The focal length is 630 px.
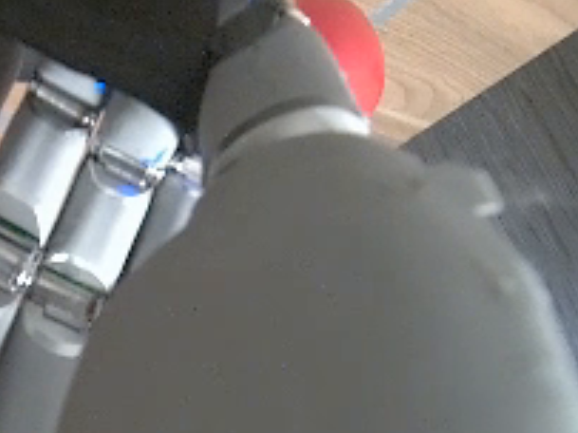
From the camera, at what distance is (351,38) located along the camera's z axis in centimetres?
33.6

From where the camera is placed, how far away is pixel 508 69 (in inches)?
23.92

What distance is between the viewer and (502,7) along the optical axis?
1.638ft

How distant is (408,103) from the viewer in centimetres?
57.7

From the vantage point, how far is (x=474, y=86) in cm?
60.8

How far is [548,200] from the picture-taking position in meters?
1.775

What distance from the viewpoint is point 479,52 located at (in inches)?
21.67
